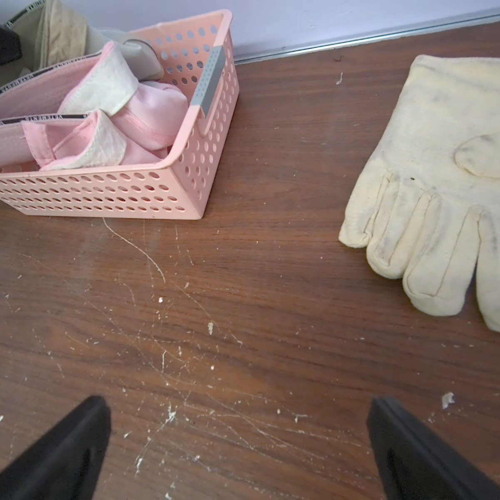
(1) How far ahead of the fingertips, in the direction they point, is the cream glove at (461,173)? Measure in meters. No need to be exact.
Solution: 0.17 m
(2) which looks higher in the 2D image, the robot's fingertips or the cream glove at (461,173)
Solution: the cream glove at (461,173)
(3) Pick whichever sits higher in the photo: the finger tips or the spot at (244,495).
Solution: the finger tips
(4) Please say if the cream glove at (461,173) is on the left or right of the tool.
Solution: right
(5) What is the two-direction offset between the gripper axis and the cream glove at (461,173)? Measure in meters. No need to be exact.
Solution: right 0.19 m, up 0.04 m
